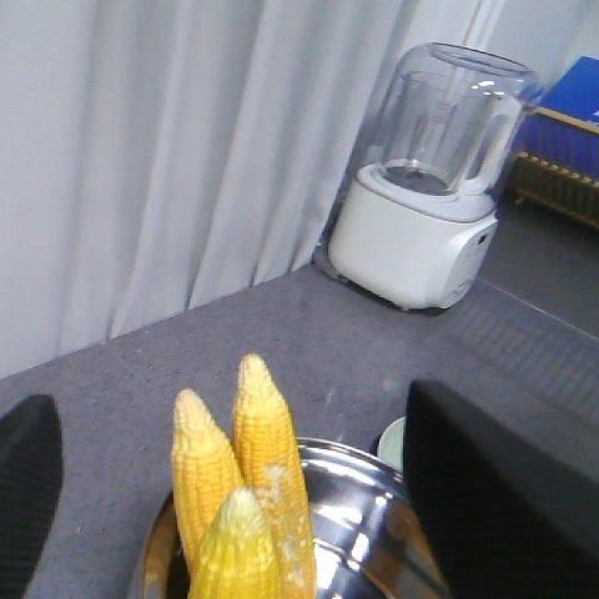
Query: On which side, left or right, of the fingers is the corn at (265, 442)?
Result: right
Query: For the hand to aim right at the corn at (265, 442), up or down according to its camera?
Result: down
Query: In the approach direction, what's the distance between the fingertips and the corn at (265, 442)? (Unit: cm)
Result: 24
